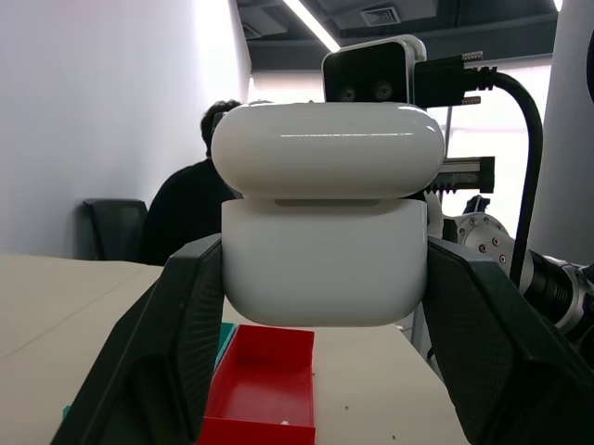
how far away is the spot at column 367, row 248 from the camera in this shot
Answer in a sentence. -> The depth of the spot at column 367, row 248 is 0.087 m.
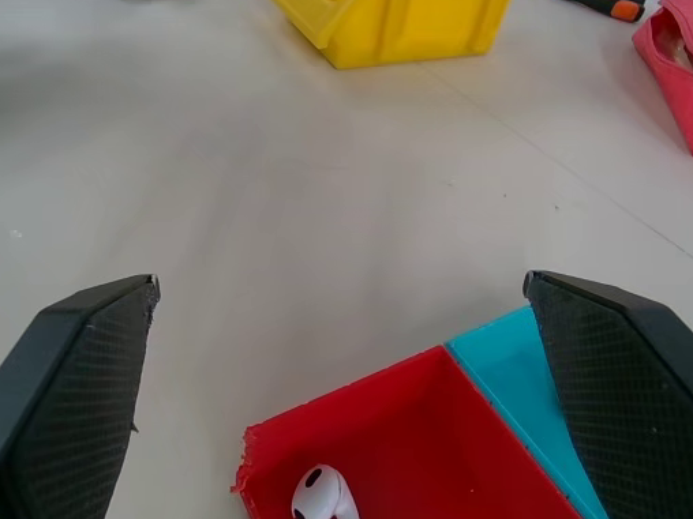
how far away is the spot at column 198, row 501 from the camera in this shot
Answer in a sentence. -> The depth of the spot at column 198, row 501 is 0.181 m.
